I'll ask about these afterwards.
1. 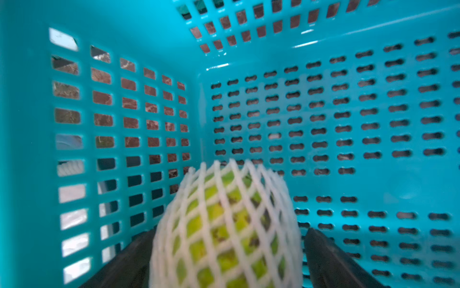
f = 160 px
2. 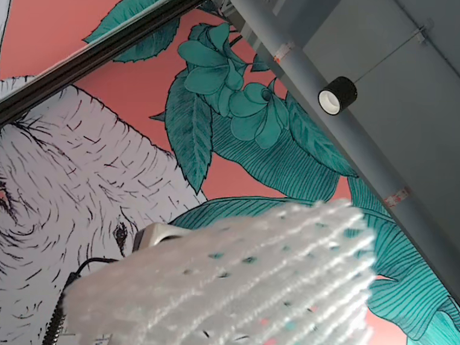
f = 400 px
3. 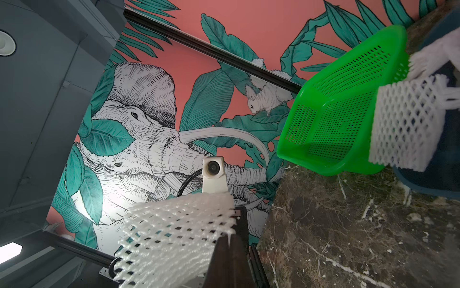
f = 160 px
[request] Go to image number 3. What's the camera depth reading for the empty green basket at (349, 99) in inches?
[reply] 17.6 inches
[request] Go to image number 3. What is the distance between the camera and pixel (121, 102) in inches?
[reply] 28.4 inches
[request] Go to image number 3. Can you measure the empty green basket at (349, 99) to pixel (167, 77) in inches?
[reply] 27.6 inches
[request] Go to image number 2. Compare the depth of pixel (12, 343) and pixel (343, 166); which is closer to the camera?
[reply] pixel (12, 343)
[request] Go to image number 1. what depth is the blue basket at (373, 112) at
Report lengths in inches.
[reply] 4.2 inches
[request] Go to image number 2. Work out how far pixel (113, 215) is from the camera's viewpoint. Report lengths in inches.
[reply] 29.5 inches
